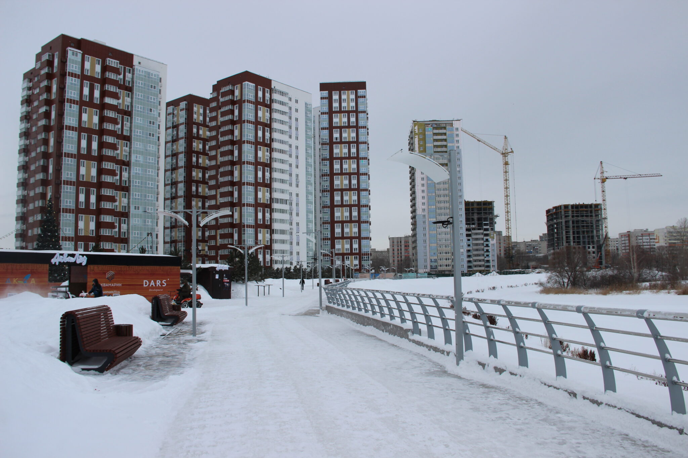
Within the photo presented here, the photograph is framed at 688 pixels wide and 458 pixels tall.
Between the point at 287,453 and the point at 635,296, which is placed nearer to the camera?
the point at 287,453

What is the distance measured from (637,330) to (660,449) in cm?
1490

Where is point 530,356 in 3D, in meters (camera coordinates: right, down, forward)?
(3.97, 2.71, 10.12)

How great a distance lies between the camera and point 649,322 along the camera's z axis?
5.04 metres

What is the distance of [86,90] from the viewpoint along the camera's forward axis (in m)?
77.3

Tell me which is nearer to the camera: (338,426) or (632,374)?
(338,426)

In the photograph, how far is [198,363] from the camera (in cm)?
994

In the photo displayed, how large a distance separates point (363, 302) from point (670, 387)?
14.1 meters

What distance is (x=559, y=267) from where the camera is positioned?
4862 centimetres

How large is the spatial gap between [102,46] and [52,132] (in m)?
16.8

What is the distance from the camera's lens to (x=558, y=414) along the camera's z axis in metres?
5.86

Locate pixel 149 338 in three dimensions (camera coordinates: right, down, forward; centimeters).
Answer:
(-554, 312, 1357)

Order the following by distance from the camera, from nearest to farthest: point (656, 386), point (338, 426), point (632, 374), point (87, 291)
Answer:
point (338, 426), point (656, 386), point (632, 374), point (87, 291)

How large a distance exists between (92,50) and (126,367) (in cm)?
8503

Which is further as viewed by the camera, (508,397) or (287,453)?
(508,397)

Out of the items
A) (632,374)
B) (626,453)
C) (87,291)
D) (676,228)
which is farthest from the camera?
(676,228)

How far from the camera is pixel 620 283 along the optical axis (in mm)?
44844

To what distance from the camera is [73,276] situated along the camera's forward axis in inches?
1107

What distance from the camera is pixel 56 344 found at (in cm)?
894

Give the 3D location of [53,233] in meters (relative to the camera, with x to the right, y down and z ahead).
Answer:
(-39.63, 0.55, 64.88)

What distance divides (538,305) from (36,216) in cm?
8630

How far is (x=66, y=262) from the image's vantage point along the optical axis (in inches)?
1065

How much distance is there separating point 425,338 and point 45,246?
66.7 meters
